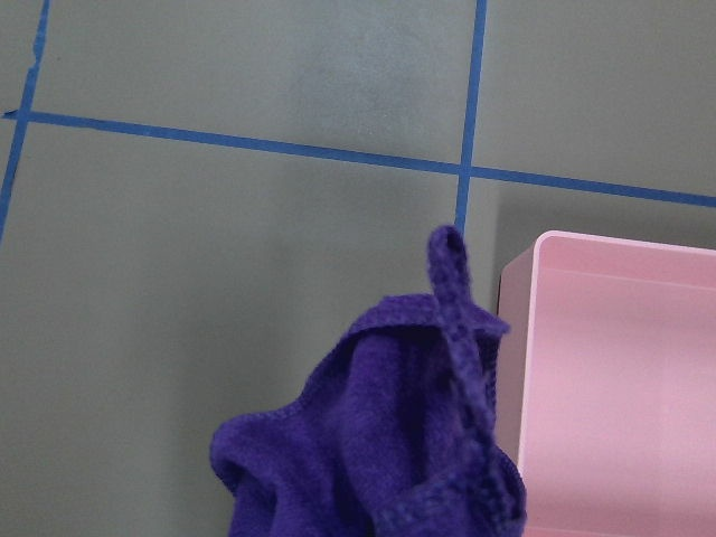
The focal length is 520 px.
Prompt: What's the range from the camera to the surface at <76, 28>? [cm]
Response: 48

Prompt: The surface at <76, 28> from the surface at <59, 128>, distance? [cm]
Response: 10

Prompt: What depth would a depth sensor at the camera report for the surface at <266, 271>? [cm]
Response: 46

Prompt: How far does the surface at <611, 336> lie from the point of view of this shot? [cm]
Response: 46

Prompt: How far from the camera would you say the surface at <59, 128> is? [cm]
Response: 47

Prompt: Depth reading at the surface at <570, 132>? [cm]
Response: 48

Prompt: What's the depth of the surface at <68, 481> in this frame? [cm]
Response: 43

